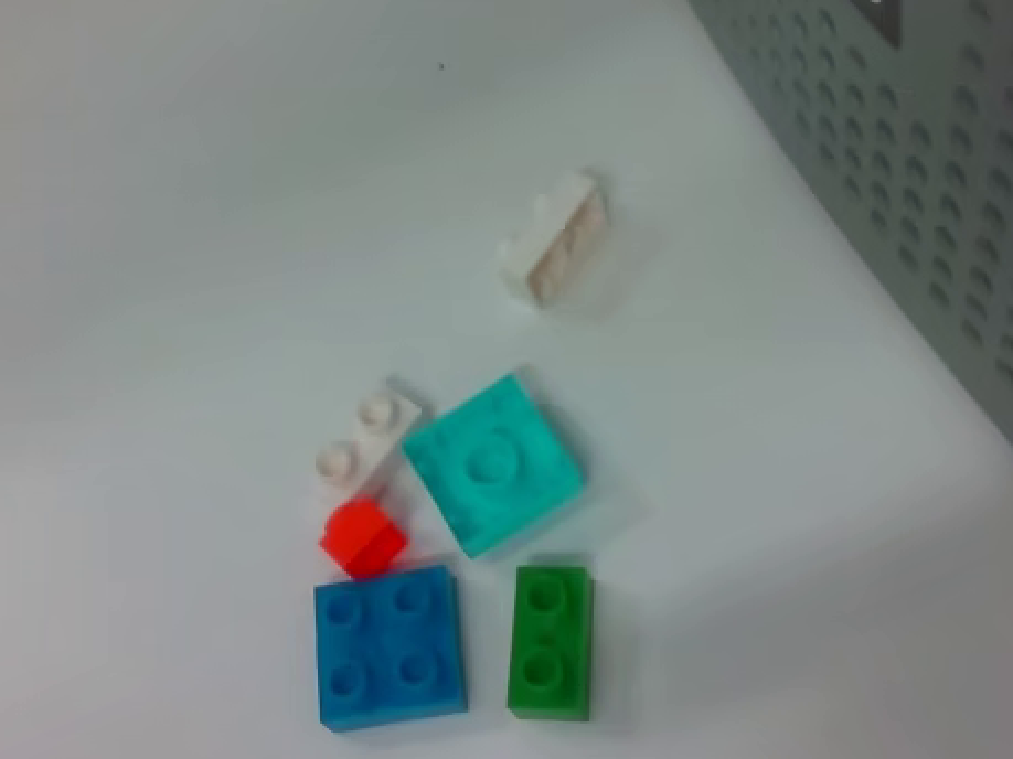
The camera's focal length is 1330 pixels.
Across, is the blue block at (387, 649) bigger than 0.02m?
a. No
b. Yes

b

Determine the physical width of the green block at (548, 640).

0.017m.

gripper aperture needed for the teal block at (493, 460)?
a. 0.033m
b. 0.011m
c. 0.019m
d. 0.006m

a

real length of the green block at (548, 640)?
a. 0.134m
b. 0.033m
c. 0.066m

b

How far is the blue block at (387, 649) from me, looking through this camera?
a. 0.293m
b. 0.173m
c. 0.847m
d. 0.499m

a

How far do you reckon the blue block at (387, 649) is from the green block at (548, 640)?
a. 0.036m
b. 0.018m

a

